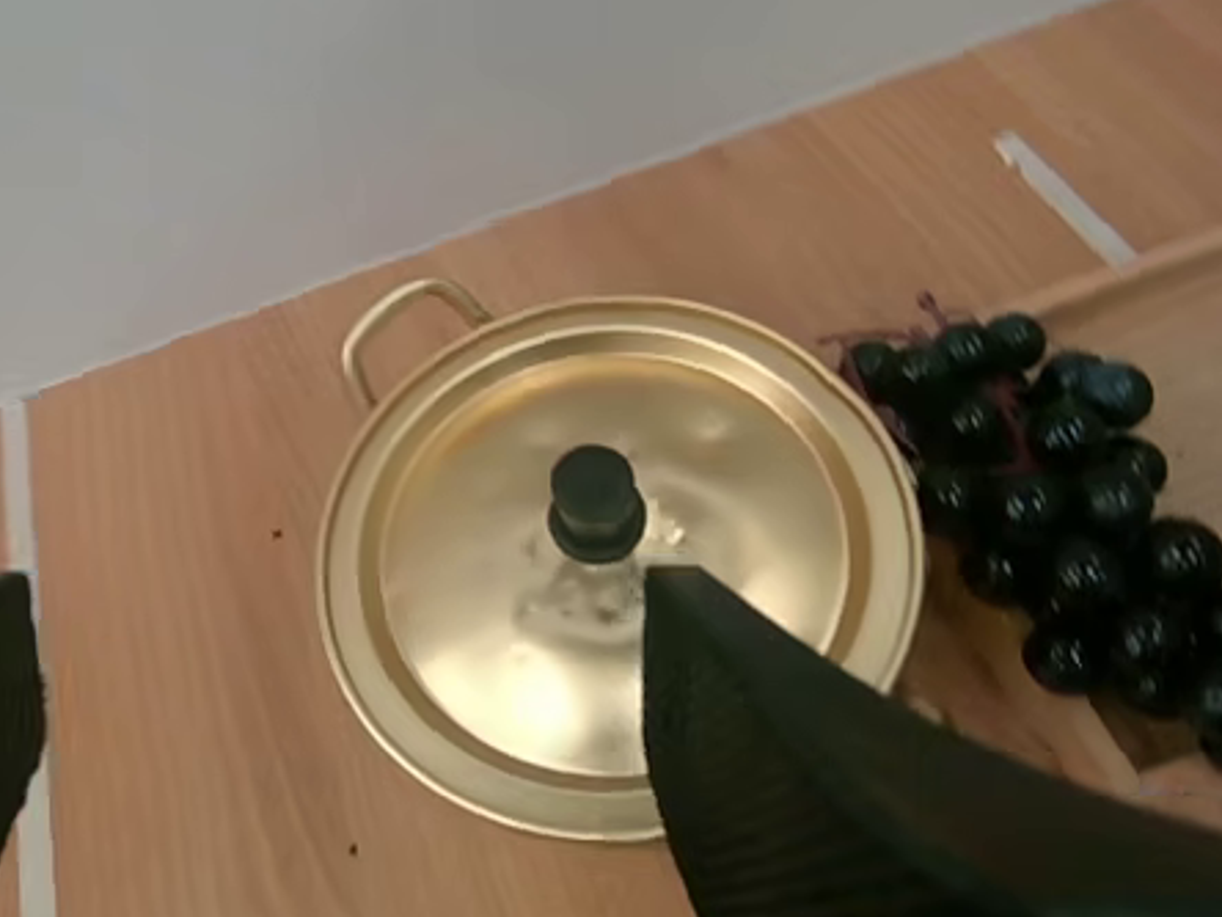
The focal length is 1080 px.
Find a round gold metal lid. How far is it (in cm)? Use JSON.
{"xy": [485, 651], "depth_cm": 29.4}
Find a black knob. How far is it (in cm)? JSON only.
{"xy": [595, 519], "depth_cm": 28.4}
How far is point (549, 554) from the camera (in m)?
0.30
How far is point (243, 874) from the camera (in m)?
0.34
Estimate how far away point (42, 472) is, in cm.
45.6
